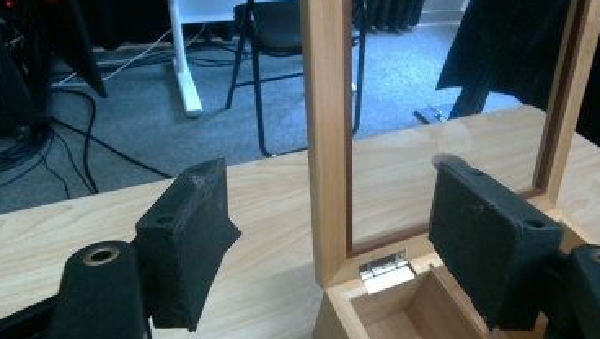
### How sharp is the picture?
The picture is a little soft and grainy, but the main objects are still easy to make out.

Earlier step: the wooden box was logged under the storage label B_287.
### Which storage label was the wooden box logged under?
The wooden box was logged under the storage label B_287.

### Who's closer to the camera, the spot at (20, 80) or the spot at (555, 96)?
The spot at (555, 96)

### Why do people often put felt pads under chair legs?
Felt pads help stop chair legs from scratching the floor and make them quieter to move.

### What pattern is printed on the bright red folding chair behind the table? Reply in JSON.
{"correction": "The folding chair behind the table is black, not bright red, and no printed pattern is visible on it."}

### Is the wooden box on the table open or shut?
Open, lid raised

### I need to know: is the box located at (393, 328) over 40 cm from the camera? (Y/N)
N

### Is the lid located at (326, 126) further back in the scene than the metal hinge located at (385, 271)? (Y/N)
N

